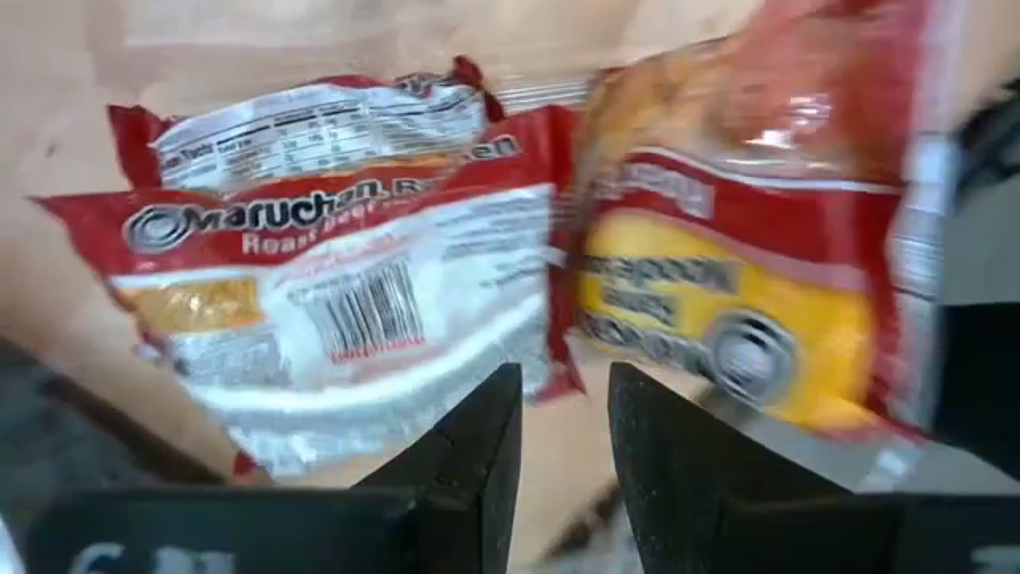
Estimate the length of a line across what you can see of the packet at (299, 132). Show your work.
True size ≈ 14.4 cm
Edge pixels: (119, 157), (498, 105)
Size in the image = √((498 - 119)² + (157 - 105)²) = 383 px
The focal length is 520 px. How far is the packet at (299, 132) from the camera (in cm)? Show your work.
Distance from the camera = focal length · true size / size in the image = 520 · 14.4 / 383 = 19.6 cm
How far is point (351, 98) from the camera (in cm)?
18.7
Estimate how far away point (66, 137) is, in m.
0.192
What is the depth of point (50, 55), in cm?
18.5
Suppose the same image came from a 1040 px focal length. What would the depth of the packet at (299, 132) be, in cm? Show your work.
Distance from the camera = focal length · true size / size in the image = 1040 · 14.4 / 383 = 39.1 cm
